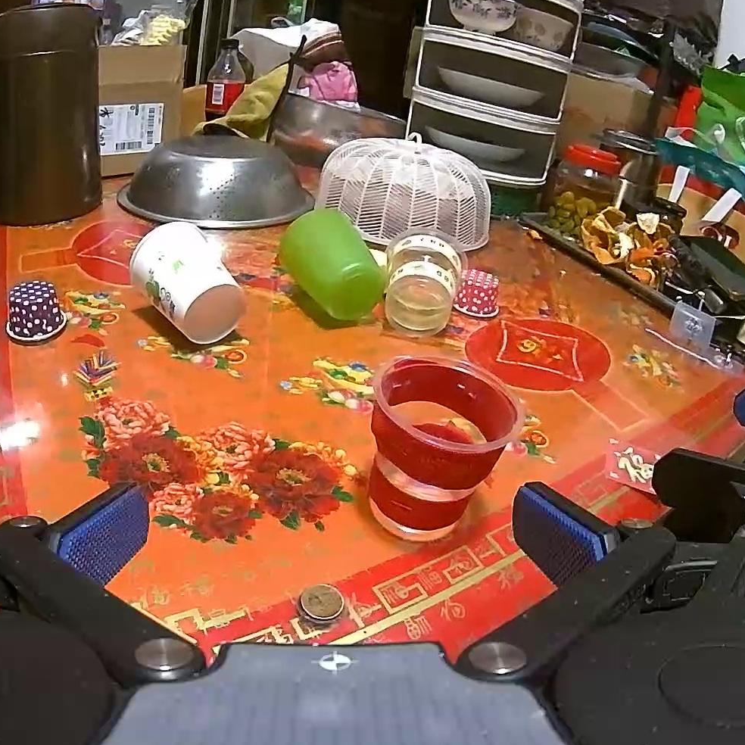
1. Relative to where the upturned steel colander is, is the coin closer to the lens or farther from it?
Closer.
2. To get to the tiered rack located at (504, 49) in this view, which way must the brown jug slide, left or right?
Right.
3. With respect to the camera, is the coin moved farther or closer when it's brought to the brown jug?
Farther.
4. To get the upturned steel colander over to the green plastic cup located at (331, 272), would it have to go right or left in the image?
Right.
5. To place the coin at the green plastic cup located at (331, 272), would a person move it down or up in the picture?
Up.
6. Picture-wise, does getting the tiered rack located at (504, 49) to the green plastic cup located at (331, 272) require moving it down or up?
Down.
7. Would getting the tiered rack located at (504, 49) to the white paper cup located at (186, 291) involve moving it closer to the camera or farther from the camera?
Closer.
